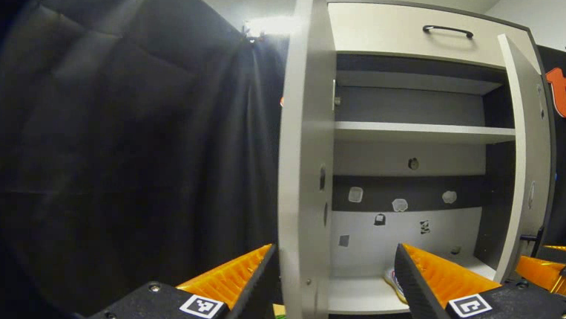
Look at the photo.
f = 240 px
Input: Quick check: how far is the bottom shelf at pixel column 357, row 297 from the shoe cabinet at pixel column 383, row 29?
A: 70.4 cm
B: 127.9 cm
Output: A
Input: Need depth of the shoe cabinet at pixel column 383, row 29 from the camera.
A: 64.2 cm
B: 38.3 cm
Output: B
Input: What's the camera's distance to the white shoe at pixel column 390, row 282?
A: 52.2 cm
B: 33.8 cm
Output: A
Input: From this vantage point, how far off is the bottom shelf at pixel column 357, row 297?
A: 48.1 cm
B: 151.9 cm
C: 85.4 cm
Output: A
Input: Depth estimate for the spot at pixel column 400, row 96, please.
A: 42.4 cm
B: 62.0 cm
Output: B
